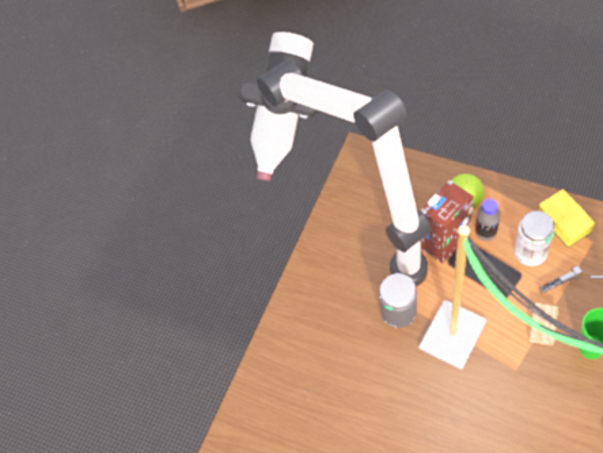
Question: Is the bottle seen at x=488, y=221 less than 1 m from the camera? True or false?
Answer: false

Question: Can you tell how far the point at x=314, y=250 is from the camera? Use a full sentence.
Answer: Judging by eye, the point at x=314, y=250 is 1.70 m from the camera.

Question: how far away is the box seen at x=446, y=219 from the camera in this shot
Use a full sentence.
Answer: The z-distance from the camera to the box seen at x=446, y=219 is 1.52 m.

